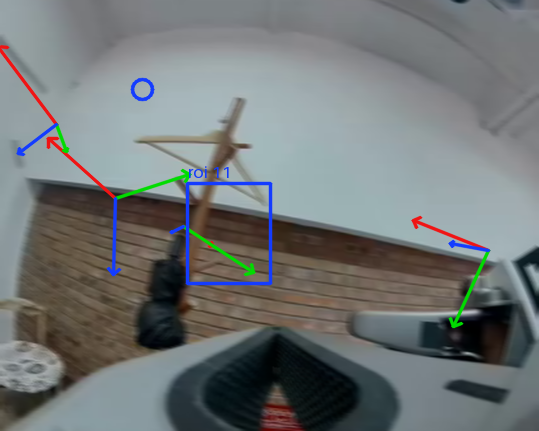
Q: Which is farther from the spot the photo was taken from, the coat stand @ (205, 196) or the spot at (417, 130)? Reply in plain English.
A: Comparing how far the coat stand @ (205, 196) and the spot at (417, 130) are from the camera, the farther is the spot at (417, 130).
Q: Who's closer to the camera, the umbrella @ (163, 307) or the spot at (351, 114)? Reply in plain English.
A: Measured from the camera, the closer of the umbrella @ (163, 307) and the spot at (351, 114) is the umbrella @ (163, 307).
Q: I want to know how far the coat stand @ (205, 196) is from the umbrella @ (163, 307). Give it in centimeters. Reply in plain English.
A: Going straight from the coat stand @ (205, 196) to the umbrella @ (163, 307) covers 29.3 cm.
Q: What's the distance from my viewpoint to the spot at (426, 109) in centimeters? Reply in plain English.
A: Judging by eye, the spot at (426, 109) is 106.7 cm from the camera.
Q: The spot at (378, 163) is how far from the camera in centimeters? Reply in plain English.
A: Seen from the camera, the spot at (378, 163) lies at a depth of 92.1 cm.
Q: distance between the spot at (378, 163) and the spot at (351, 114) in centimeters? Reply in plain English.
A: The direct distance between the spot at (378, 163) and the spot at (351, 114) works out to 34.2 cm.
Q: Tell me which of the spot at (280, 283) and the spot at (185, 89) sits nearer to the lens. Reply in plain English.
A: Between the spot at (280, 283) and the spot at (185, 89), the one more in the foreground is the spot at (280, 283).
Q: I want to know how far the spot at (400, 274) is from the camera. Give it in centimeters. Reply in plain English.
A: In this image, the depth of the spot at (400, 274) is roughly 90.3 cm.
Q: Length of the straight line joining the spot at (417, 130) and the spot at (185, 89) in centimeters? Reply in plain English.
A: The real-world distance between the spot at (417, 130) and the spot at (185, 89) is approximately 149.0 cm.
